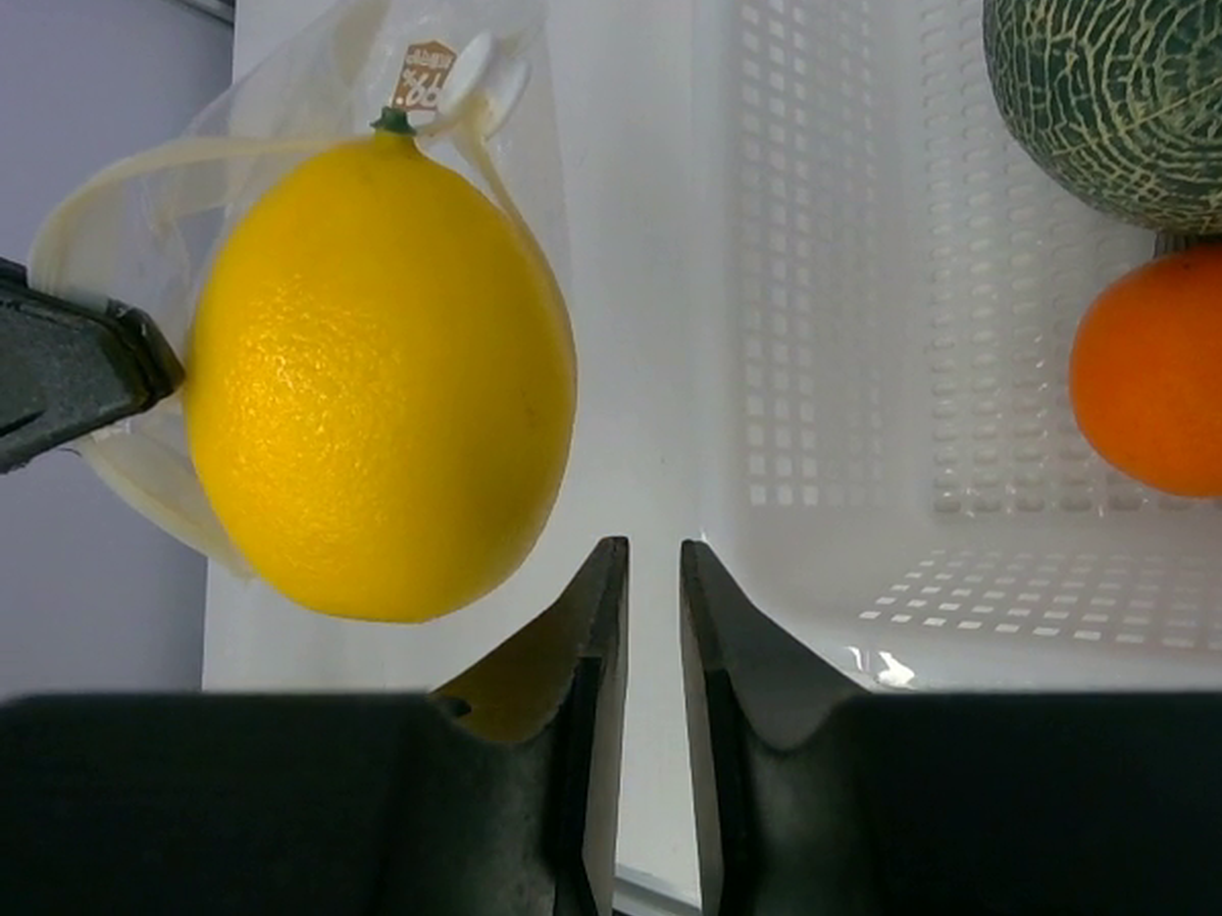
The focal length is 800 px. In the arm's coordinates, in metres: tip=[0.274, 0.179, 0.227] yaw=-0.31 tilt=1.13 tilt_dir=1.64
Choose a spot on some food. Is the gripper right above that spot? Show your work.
Food: at (378, 390)
Going straight down, the gripper lands at: (972, 556)
Error right in the picture: about -0.008 m
Error up in the picture: about 0.025 m
Picture right, in the arm's axes = (cos(yaw), sin(yaw)) = (cos(-0.31), sin(-0.31)) = (0.952, -0.305)
Picture up, in the arm's axes = (-sin(yaw), cos(yaw)) = (0.305, 0.952)
Move = error right * picture right + error up * picture up = -0.008 * (0.952, -0.305) + 0.025 * (0.305, 0.952) = (0.000, 0.026) m
New position = tip + move = (0.274, 0.179) + (0.000, 0.026) = (0.274, 0.205) m
Length of the move = sqrt(0.000^2 + 0.026^2) = 0.026 m
Lined up (within 0.02 m)? 0.026 >= 0.02, so no
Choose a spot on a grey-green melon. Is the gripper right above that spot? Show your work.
Grey-green melon: at (1149, 74)
Going straight down, the gripper lands at: (972, 556)
Error right in the picture: about 0.079 m
Error up in the picture: about 0.108 m
Picture right, in the arm's axes = (cos(yaw), sin(yaw)) = (cos(-0.31), sin(-0.31)) = (0.952, -0.305)
Picture up, in the arm's axes = (-sin(yaw), cos(yaw)) = (0.305, 0.952)
Move = error right * picture right + error up * picture up = 0.079 * (0.952, -0.305) + 0.108 * (0.305, 0.952) = (0.108, 0.079) m
New position = tip + move = (0.274, 0.179) + (0.108, 0.079) = (0.382, 0.258) m
Length of the move = sqrt(0.108^2 + 0.079^2) = 0.134 m
Lined up (within 0.02 m)? 0.134 >= 0.02, so no
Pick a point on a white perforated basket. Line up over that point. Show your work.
White perforated basket: at (912, 502)
Going straight down, the gripper lands at: (972, 556)
Error right in the picture: about -0.029 m
Error up in the picture: about 0.023 m
Picture right, in the arm's axes = (cos(yaw), sin(yaw)) = (cos(-0.31), sin(-0.31)) = (0.952, -0.305)
Picture up, in the arm's axes = (-sin(yaw), cos(yaw)) = (0.305, 0.952)
Move = error right * picture right + error up * picture up = -0.029 * (0.952, -0.305) + 0.023 * (0.305, 0.952) = (-0.021, 0.031) m
New position = tip + move = (0.274, 0.179) + (-0.021, 0.031) = (0.253, 0.210) m
Length of the move = sqrt((-0.021)^2 + 0.031^2) = 0.037 m
Already lined up (within 0.02 m)? 0.037 >= 0.02, so no
